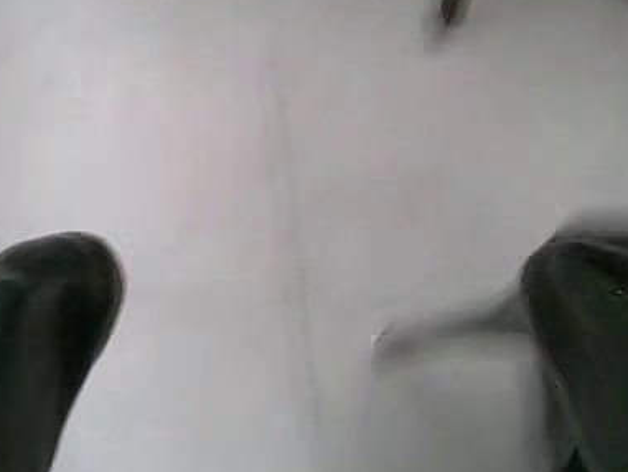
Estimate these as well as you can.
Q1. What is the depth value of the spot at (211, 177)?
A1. 816 millimetres

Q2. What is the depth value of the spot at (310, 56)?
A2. 885 millimetres

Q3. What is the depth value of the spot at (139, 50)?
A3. 868 millimetres

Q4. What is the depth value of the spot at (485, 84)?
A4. 885 millimetres

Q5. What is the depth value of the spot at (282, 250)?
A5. 797 millimetres

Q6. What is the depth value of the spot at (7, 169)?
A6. 796 millimetres

